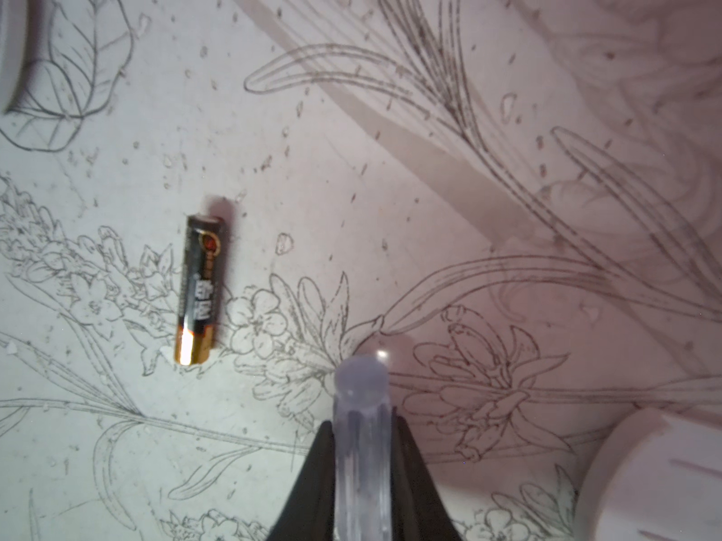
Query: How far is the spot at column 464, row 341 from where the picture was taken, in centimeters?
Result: about 8.9 cm
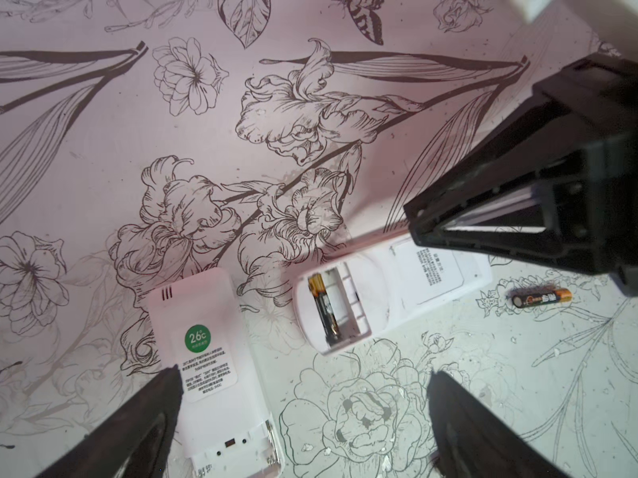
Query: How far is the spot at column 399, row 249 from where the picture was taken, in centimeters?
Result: about 19.9 cm
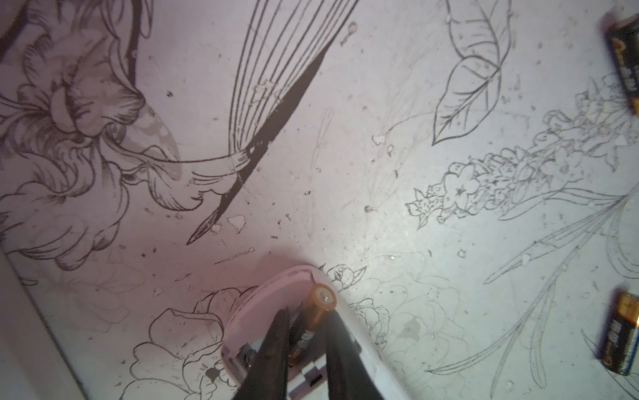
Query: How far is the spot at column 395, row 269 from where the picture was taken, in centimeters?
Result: about 11.2 cm
